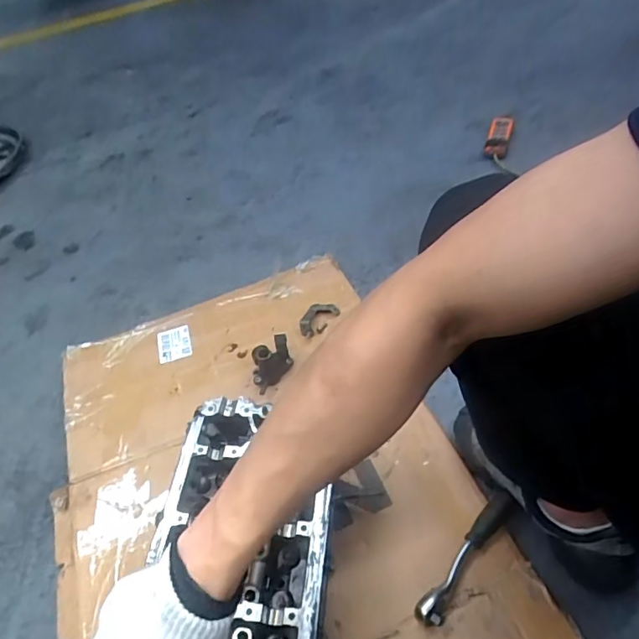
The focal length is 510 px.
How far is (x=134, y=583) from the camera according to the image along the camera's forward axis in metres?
0.379

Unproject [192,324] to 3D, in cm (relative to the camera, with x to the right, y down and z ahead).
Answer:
(-25.1, 1.1, 100.3)

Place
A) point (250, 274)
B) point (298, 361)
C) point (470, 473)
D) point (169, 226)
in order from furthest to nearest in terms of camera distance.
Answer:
point (169, 226)
point (250, 274)
point (298, 361)
point (470, 473)

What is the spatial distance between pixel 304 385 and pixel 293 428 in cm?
2.8

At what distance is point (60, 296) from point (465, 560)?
1.002 meters

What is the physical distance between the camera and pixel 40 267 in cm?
125.0

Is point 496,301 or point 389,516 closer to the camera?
point 496,301

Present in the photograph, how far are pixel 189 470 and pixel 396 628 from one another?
317mm

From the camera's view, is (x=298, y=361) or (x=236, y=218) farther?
(x=236, y=218)

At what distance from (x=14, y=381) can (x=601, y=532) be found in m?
1.021

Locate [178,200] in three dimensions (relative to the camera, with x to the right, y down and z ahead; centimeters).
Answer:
(-39.7, -33.3, 142.4)

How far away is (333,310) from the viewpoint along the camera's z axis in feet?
3.235

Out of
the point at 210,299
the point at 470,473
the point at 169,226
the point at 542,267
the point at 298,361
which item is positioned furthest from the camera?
the point at 169,226

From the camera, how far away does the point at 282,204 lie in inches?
56.25

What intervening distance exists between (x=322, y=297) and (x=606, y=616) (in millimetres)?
662

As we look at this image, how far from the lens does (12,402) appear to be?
0.958 metres

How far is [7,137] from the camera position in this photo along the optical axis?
174.6 centimetres

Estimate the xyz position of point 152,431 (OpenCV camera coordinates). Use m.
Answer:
(-0.282, 0.188, 0.854)

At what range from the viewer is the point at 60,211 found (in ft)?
4.650

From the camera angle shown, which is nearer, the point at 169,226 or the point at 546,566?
the point at 546,566

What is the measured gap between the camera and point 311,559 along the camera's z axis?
1.800ft

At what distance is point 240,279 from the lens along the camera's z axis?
115.3cm

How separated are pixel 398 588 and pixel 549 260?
53.3 cm
